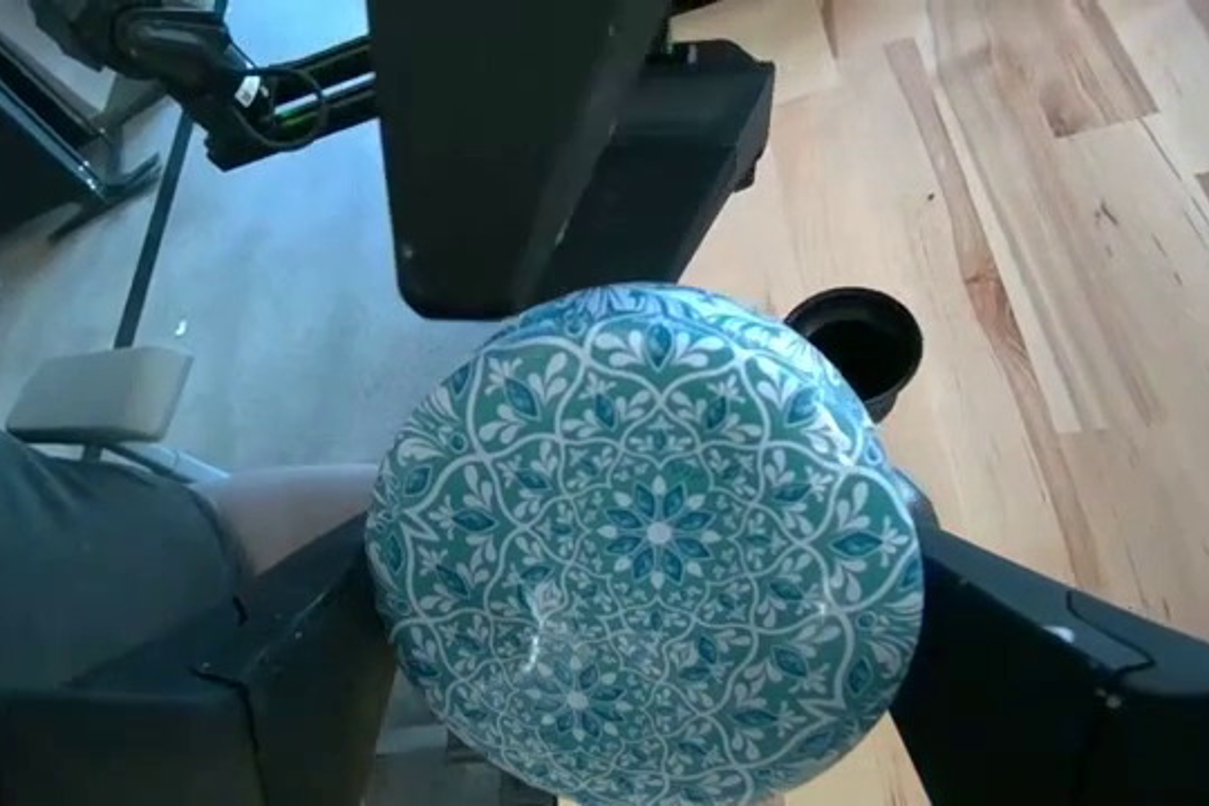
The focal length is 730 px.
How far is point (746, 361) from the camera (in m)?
0.074
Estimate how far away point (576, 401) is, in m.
0.075
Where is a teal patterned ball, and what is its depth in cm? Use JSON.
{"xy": [641, 540], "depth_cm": 8.0}
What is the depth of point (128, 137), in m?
2.462
